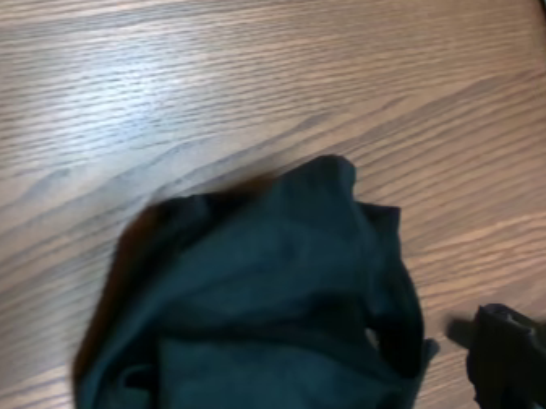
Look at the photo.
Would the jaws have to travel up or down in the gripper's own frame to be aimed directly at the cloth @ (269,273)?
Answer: down
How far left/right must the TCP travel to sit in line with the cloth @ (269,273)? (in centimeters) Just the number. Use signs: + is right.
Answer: 2.9
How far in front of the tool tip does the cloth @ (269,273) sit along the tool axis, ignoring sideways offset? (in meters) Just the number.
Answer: 0.177
